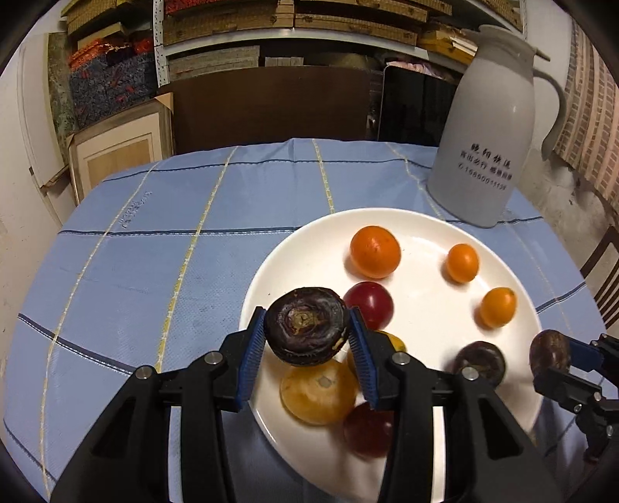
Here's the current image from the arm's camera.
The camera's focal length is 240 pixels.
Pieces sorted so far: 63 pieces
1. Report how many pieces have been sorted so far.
63 pieces
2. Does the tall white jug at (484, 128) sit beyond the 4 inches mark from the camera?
Yes
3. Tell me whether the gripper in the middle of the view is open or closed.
Closed on a dark round item
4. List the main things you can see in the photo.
A round plate of small fruits or vegetables, a pale jug with a handle, a blue tablecloth, a picture frame, shelves of boxes and black gripper arms.
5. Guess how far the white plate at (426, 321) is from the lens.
Around 6.9 inches
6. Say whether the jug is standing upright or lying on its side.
Standing upright
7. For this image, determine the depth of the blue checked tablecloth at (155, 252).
Around 8.9 inches
